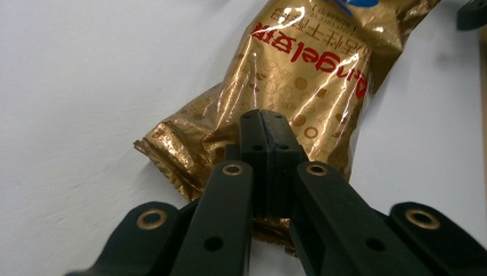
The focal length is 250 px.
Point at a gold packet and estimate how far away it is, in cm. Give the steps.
Position in the image: (319, 48)
Endpoints: (243, 34), (355, 140)
Span in pixels = sqrt((355 - 243)^2 + (140 - 34)^2) = 154 px
Real span ≈ 7.5 cm
Depth = focal length * real span / span in pixels = 250 * 7.5 / 154 = 12.2 cm
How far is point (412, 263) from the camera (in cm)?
4.5
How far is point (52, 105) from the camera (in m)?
0.126
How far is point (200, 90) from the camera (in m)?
0.146
